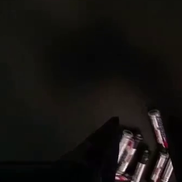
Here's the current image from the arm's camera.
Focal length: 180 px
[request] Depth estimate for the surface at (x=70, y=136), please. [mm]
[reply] It's 171 mm away.
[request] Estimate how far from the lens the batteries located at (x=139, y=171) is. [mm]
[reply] The camera is 172 mm from the batteries located at (x=139, y=171).
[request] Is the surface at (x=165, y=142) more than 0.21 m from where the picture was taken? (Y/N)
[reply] N.
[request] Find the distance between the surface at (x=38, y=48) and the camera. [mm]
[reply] It's 146 mm away.
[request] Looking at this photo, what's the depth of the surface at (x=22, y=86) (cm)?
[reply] Maybe 15.7 cm.
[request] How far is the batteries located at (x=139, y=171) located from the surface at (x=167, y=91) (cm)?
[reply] Best guess: 8.6 cm.
